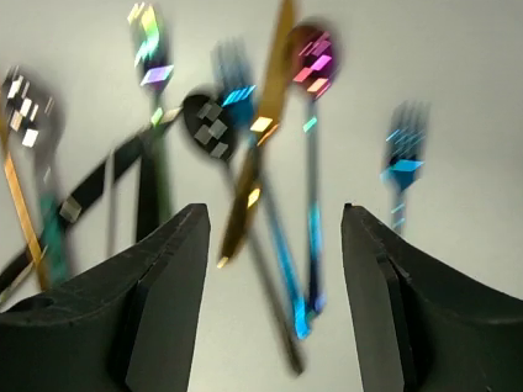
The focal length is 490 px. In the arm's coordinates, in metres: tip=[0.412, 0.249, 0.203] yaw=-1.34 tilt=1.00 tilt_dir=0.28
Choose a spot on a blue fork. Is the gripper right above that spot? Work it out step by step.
Blue fork: at (410, 117)
Going straight down, the gripper lands at: (301, 215)
Error right in the picture ≈ 0.079 m
Error up in the picture ≈ 0.069 m
Picture right, in the arm's axes = (cos(yaw), sin(yaw)) = (cos(-1.34), sin(-1.34)) = (0.229, -0.973)
Picture up, in the arm's axes = (-sin(yaw), cos(yaw)) = (0.973, 0.229)
Move = error right · picture right + error up · picture up = 0.079 · (0.229, -0.973) + 0.069 · (0.973, 0.229) = (0.085, -0.061) m
New position = tip + move = (0.412, 0.249) + (0.085, -0.061) = (0.497, 0.188) m
Length of the move = √(0.085² + (-0.061)²) = 0.105 m
Lined up (within 0.02 m)? 0.105 ≥ 0.02, so no
